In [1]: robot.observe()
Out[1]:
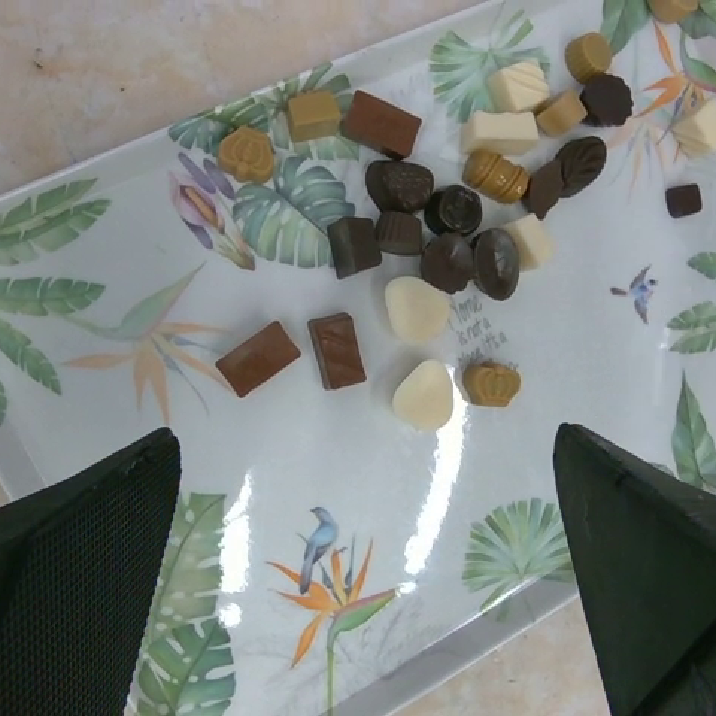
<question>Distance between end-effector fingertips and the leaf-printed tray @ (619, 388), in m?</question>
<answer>about 0.264 m</answer>
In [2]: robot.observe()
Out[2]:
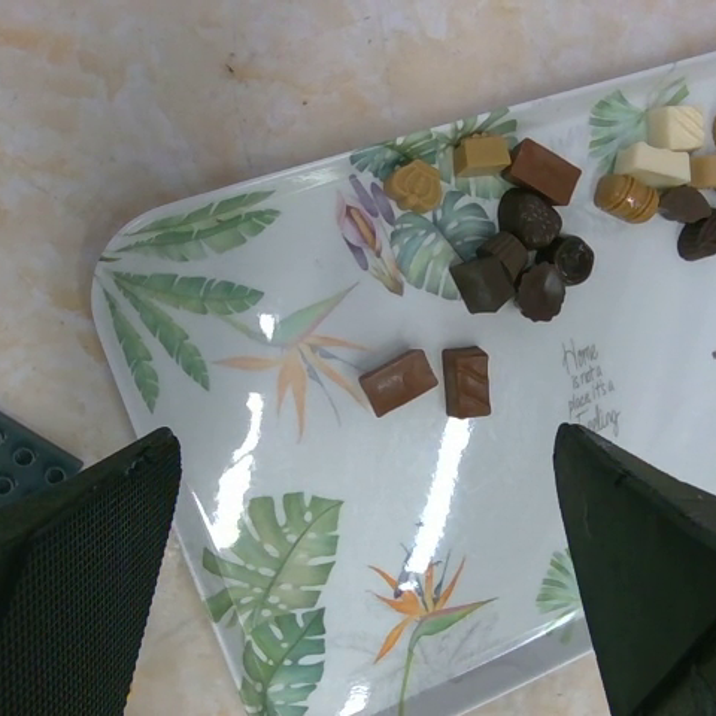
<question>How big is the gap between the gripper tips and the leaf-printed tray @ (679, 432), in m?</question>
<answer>about 0.303 m</answer>
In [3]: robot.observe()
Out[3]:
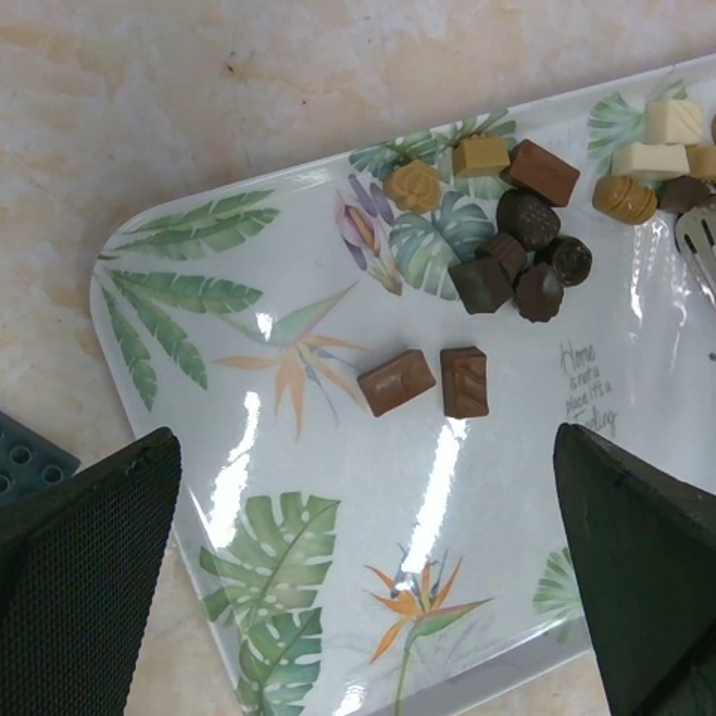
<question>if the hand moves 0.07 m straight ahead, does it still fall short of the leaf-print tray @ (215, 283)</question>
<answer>yes</answer>
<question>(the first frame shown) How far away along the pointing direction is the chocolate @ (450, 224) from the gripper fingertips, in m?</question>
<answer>about 0.180 m</answer>
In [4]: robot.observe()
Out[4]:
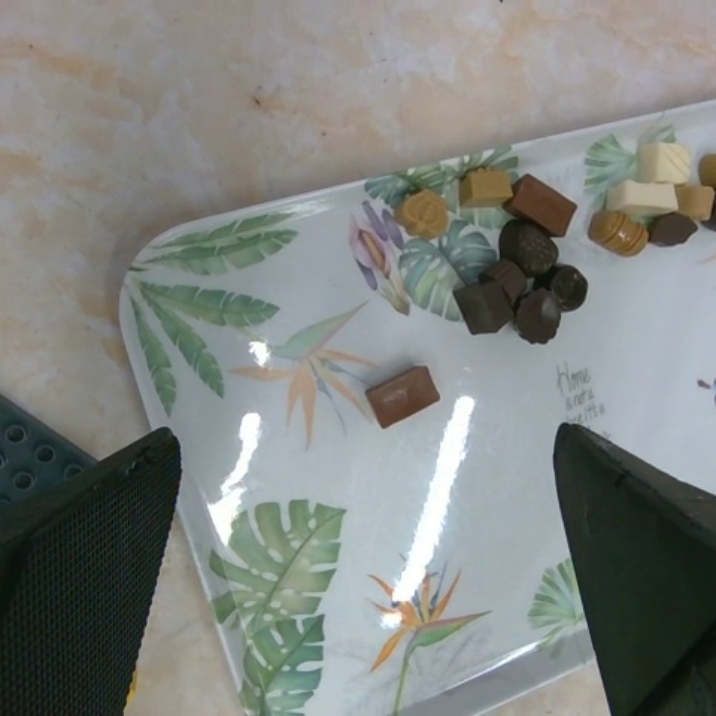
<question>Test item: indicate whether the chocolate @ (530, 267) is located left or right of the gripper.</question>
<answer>right</answer>
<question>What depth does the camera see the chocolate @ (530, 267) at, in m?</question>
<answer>about 0.352 m</answer>
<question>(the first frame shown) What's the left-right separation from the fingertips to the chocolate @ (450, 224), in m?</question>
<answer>right: 0.042 m</answer>
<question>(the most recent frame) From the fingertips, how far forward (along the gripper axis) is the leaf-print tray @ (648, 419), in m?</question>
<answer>about 0.147 m</answer>
